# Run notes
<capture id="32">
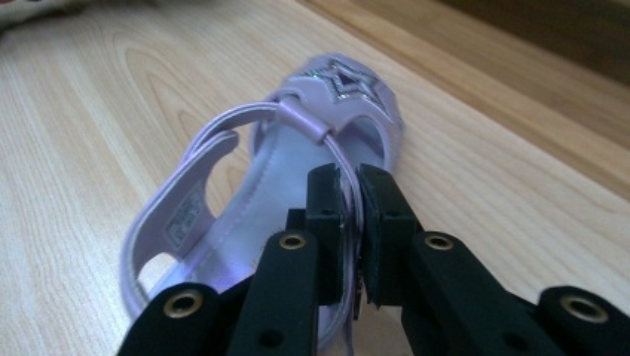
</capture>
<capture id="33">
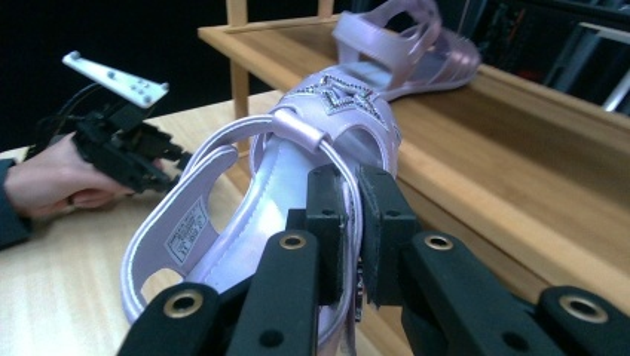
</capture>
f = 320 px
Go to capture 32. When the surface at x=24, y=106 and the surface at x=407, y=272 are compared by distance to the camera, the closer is the surface at x=407, y=272.
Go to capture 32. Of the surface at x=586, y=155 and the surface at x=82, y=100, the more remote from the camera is the surface at x=82, y=100.
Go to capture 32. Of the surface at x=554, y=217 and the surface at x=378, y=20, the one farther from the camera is the surface at x=378, y=20.
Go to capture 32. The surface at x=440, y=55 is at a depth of 210 mm.
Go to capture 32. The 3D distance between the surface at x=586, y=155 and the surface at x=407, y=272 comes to 152 mm.
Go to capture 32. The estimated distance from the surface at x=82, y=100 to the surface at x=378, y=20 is 213 mm.
